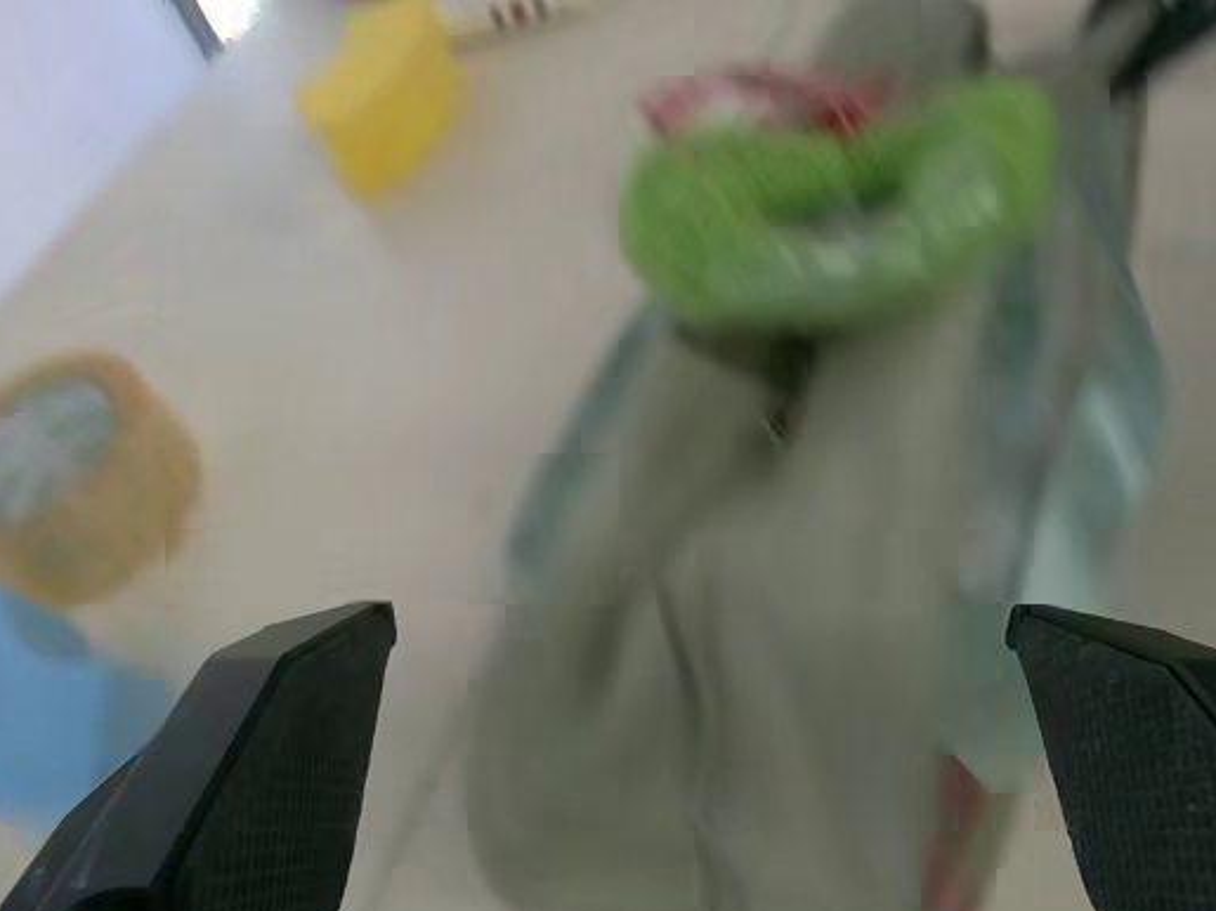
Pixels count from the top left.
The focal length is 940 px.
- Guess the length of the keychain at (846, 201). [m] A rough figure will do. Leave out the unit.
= 0.07
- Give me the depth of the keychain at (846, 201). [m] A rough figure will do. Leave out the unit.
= 0.16
